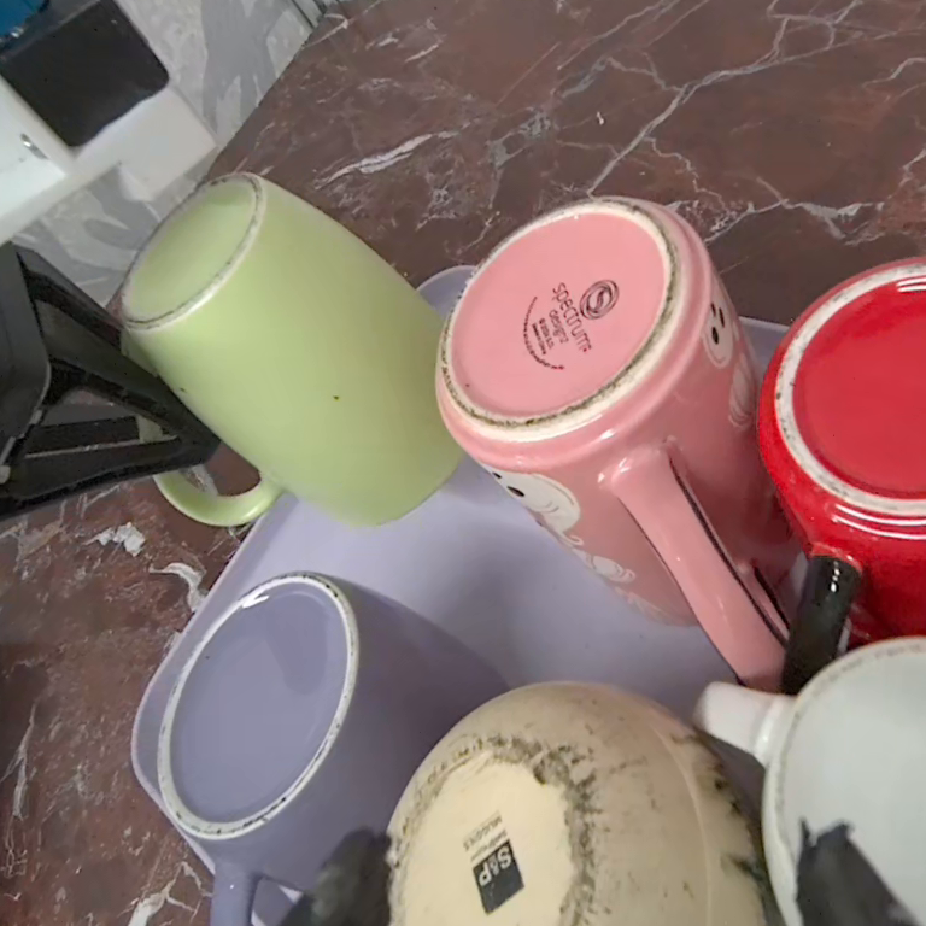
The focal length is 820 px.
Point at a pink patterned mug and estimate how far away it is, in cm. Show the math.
Position in the image: (592, 369)
Endpoints: (561, 541), (748, 351)
Span in pixels = √((748 − 561)² + (541 − 351)²) = 267 px
Physical span ≈ 7.3 cm
Depth = focal length × physical span ÷ span in pixels = 820 × 7.3 ÷ 267 = 22.4 cm
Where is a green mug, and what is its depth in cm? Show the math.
Position in the image: (287, 333)
Endpoints: (262, 178), (306, 502)
Span in pixels = √((306 − 262)² + (502 − 178)²) = 327 px
Physical span ≈ 10.1 cm
Depth = focal length × physical span ÷ span in pixels = 820 × 10.1 ÷ 327 = 25.3 cm
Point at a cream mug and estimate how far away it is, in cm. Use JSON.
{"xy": [576, 891], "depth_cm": 17.0}
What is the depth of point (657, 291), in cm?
21.2
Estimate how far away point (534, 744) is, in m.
0.19
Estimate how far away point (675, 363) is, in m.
0.20
